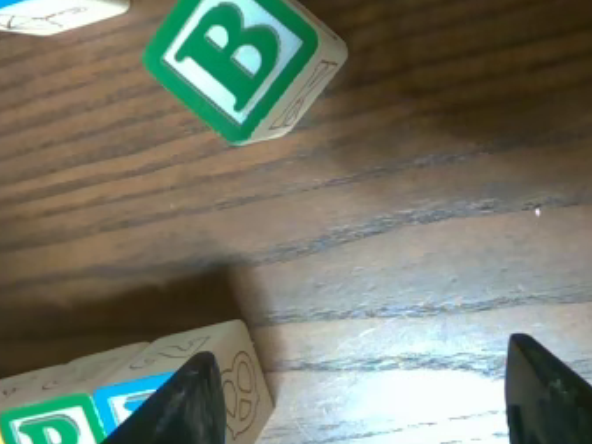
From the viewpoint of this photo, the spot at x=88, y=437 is 15 cm away.
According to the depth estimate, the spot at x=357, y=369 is 16 cm from the camera.
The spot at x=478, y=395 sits 15 cm from the camera.
